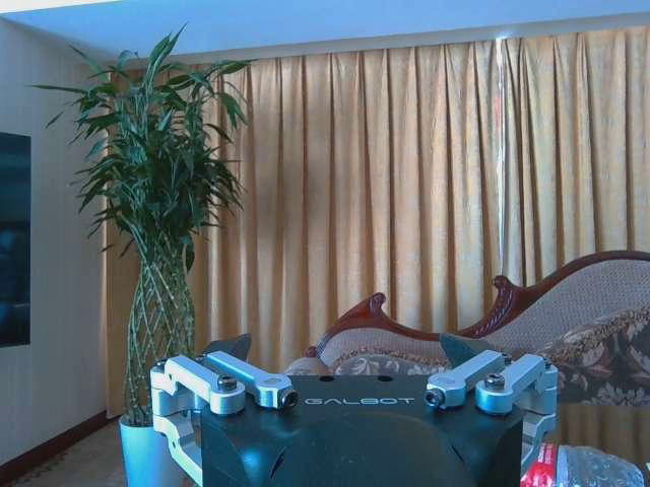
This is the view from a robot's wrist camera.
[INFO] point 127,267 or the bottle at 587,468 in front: The bottle at 587,468
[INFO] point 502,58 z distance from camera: 2.4 m
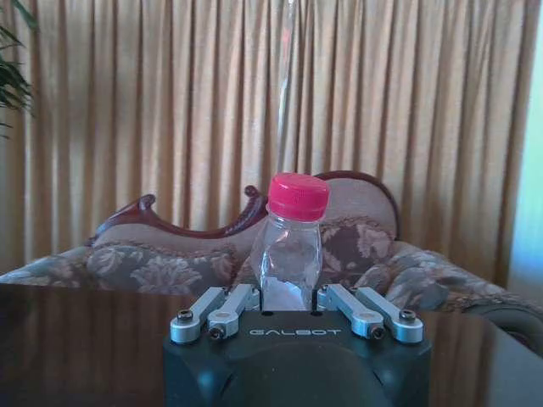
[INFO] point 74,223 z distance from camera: 2.4 m
